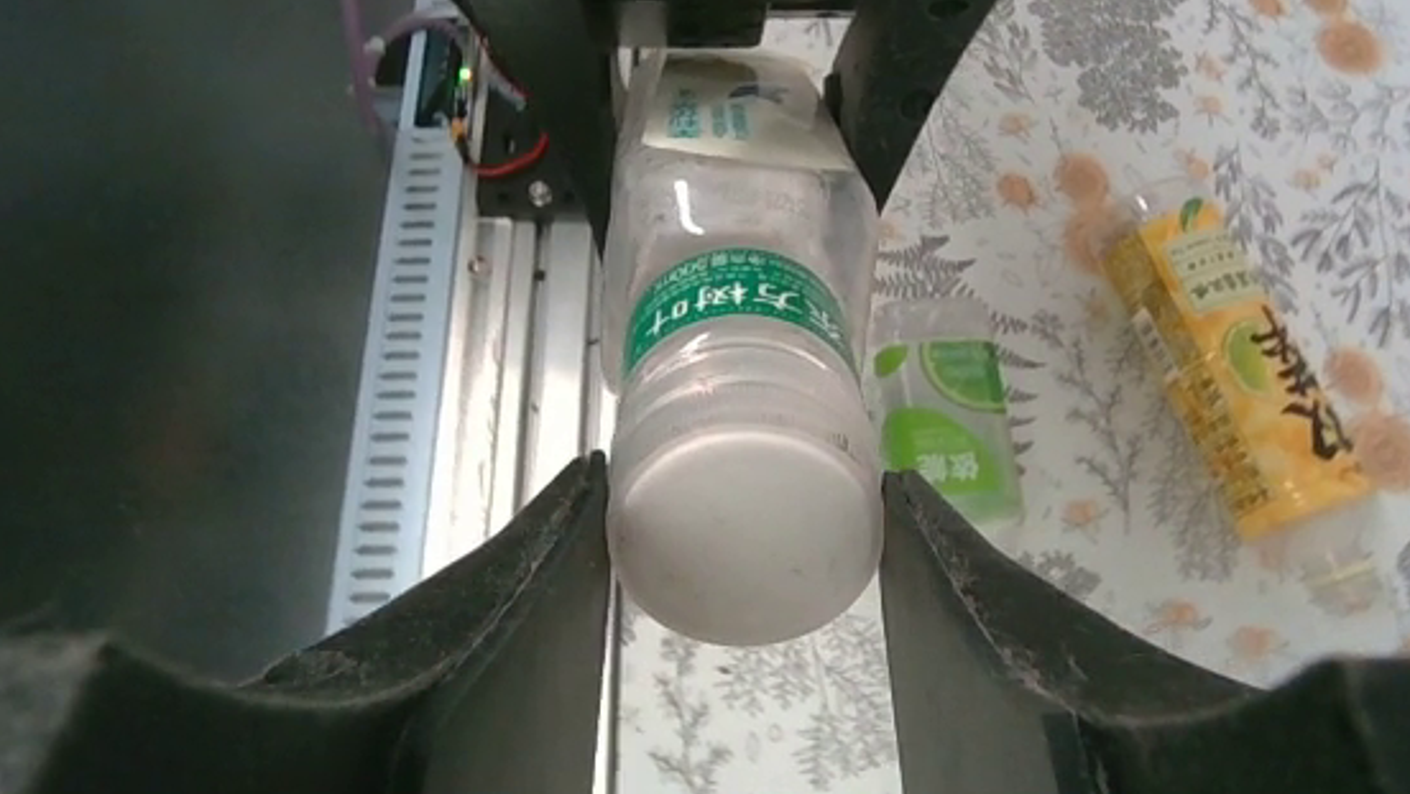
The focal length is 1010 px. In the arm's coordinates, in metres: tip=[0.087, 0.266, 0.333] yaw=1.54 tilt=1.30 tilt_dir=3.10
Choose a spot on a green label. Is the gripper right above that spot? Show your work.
Green label: pixel (721, 284)
Spot straight below the gripper: (751, 487)
Gap right in the picture ≈ -0.005 m
Gap up in the picture ≈ 0.035 m
Picture right, in the arm's axes = (cos(yaw), sin(yaw)) = (cos(1.54), sin(1.54)) = (0.031, 1.000)
Picture up, in the arm's axes = (-sin(yaw), cos(yaw)) = (-1.000, 0.031)
Move = gap right × picture right + gap up × picture up = -0.005 × (0.031, 1.000) + 0.035 × (-1.000, 0.031) = (-0.035, -0.004) m
New position = tip + move = (0.087, 0.266) + (-0.035, -0.004) = (0.052, 0.262) m
Length of the move = √((-0.035)² + (-0.004)²) = 0.035 m
Lined up (within 0.02 m)? 0.035 ≥ 0.02, so no
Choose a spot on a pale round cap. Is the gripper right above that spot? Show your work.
Pale round cap: pixel (744, 529)
Spot straight below the gripper: (751, 487)
Gap right in the picture ≈ -0.001 m
Gap up in the picture ≈ -0.009 m
Picture right, in the arm's axes = (cos(yaw), sin(yaw)) = (cos(1.54), sin(1.54)) = (0.031, 1.000)
Picture up, in the arm's axes = (-sin(yaw), cos(yaw)) = (-1.000, 0.031)
Move = gap right × picture right + gap up × picture up = -0.001 × (0.031, 1.000) + (-0.009) × (-1.000, 0.031) = (0.009, -0.001) m
New position = tip + move = (0.087, 0.266) + (0.009, -0.001) = (0.096, 0.265) m
Length of the move = √(0.009² + (-0.001)²) = 0.009 m
Lined up (within 0.02 m)? 0.009 < 0.02, so yes
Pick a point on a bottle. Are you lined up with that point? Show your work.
Bottle: pixel (1255, 412)
Spot straight below the gripper: (751, 487)
Gap right in the picture ≈ 0.231 m
Gap up in the picture ≈ 0.122 m
Picture right, in the arm's axes = (cos(yaw), sin(yaw)) = (cos(1.54), sin(1.54)) = (0.031, 1.000)
Picture up, in the arm's axes = (-sin(yaw), cos(yaw)) = (-1.000, 0.031)
Move = gap right × picture right + gap up × picture up = 0.231 × (0.031, 1.000) + 0.122 × (-1.000, 0.031) = (-0.115, 0.235) m
New position = tip + move = (0.087, 0.266) + (-0.115, 0.235) = (-0.028, 0.501) m
Length of the move = √((-0.115)² + 0.235²) = 0.262 m
Lined up (within 0.02 m)? 0.262 ≥ 0.02, so no
